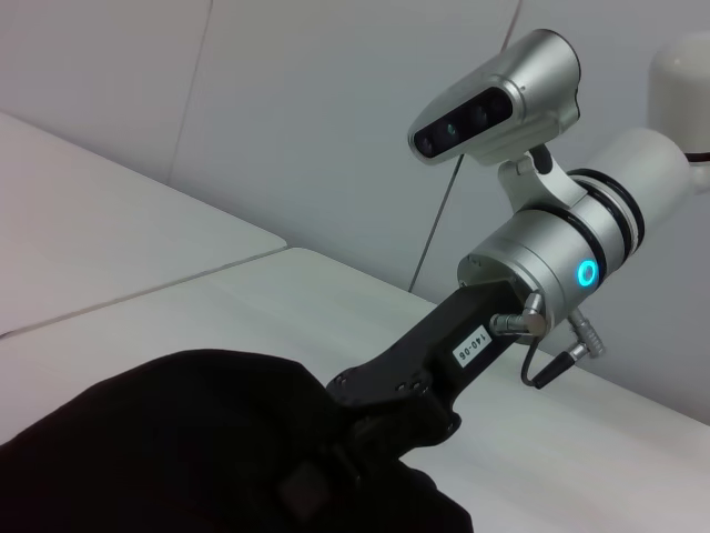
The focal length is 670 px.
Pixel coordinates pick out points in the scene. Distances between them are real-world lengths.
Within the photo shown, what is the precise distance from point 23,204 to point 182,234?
165mm

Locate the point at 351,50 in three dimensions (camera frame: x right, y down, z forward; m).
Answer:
(0.004, -0.275, 0.847)

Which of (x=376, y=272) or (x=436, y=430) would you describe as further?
(x=376, y=272)

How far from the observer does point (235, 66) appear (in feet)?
2.950

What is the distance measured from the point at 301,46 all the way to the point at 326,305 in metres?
0.356

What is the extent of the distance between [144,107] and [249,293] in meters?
0.416

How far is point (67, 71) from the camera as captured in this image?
0.975 metres

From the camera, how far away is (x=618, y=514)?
51.0 centimetres

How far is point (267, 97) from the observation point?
0.895 meters

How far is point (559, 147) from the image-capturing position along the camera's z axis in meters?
0.797

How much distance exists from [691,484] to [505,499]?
229 mm

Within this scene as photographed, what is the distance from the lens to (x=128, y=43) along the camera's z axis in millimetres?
939

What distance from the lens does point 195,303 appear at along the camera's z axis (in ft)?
2.024

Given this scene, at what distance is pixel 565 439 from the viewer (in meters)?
0.605

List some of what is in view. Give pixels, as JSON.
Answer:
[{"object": "shirt", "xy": [201, 445]}]

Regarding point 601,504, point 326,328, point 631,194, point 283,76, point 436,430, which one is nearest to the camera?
point 436,430

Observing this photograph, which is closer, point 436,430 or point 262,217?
point 436,430

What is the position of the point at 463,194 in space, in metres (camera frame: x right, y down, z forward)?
(0.144, -0.094, 0.844)
